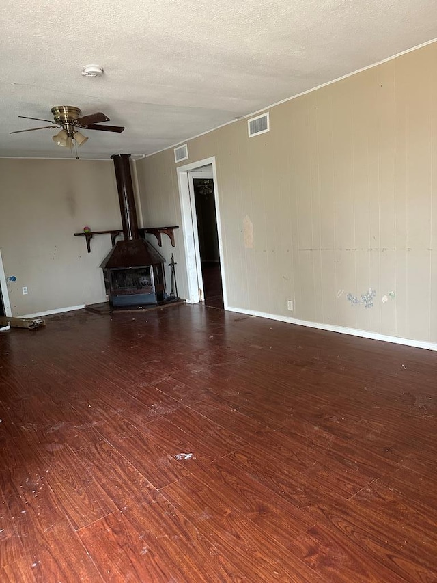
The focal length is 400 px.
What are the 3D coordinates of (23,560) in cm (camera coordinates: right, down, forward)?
(-73, 101, 151)

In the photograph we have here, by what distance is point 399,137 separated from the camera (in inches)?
128

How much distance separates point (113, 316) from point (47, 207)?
2020mm

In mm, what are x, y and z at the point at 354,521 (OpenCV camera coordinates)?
(535, 904, 1581)

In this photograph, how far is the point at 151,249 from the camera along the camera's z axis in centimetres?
648

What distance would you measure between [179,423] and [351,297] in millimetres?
2200

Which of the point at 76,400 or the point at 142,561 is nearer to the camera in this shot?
the point at 142,561

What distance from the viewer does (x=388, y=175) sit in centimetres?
338

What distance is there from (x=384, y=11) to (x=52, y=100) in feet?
8.84

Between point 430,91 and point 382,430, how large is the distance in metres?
2.49

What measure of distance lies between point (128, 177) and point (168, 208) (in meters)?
0.78

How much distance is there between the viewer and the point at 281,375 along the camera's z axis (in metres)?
3.11

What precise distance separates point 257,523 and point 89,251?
18.7ft

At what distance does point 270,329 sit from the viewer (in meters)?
4.38

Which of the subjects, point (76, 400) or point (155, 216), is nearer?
point (76, 400)

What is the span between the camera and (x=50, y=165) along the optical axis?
20.0 feet

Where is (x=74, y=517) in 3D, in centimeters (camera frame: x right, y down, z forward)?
(-62, 97, 173)

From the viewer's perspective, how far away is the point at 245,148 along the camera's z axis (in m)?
4.69

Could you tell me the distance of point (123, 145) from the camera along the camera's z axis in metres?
5.59

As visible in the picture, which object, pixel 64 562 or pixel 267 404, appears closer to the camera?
pixel 64 562

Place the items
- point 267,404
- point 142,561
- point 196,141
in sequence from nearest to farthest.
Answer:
point 142,561
point 267,404
point 196,141

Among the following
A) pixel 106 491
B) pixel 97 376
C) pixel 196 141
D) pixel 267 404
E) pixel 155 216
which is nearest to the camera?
pixel 106 491

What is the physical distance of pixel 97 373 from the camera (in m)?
3.47
